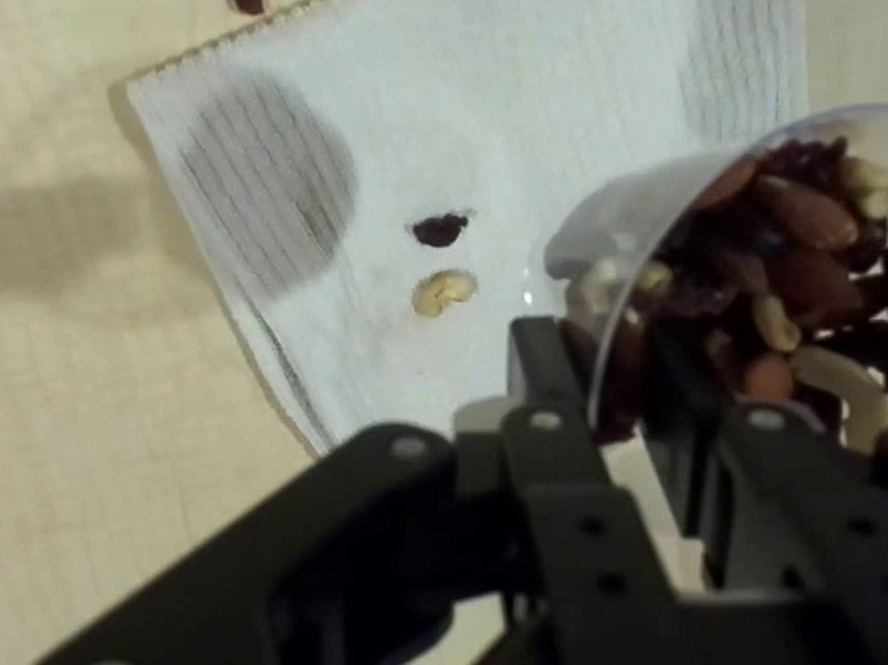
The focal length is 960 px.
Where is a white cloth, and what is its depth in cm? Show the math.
Position in the image: (576, 50)
Edge pixels: (219, 283), (803, 32)
Size in pixels = √((803 − 219)² + (283 − 32)²) = 636 px
Physical size ≈ 22.7 cm
Depth = focal length × physical size ÷ size in pixels = 960 × 22.7 ÷ 636 = 34.3 cm
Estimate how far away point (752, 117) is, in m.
0.358
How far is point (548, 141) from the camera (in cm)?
34.3
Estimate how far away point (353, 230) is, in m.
0.342
